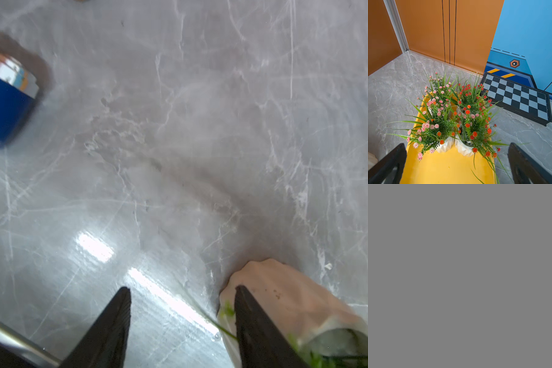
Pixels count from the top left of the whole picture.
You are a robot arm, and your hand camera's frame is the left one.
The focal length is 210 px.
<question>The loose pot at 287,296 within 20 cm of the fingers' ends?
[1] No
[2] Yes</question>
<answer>2</answer>
